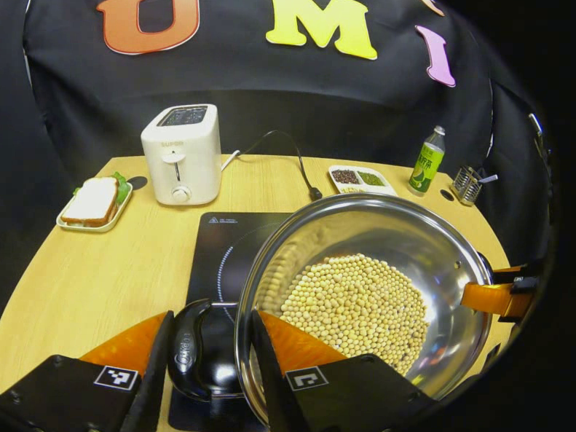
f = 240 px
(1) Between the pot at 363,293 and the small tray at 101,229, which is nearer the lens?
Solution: The pot is closest.
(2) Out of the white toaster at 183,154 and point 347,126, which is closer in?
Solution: The nearer one is the white toaster at 183,154.
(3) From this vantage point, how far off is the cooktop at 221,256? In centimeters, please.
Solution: I'd estimate 27.2cm.
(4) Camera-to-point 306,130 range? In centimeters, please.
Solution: I'd say 64.7cm.
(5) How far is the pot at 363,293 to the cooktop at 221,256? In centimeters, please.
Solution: About 17.2cm apart.
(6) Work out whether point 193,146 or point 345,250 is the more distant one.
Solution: The farther one is point 193,146.
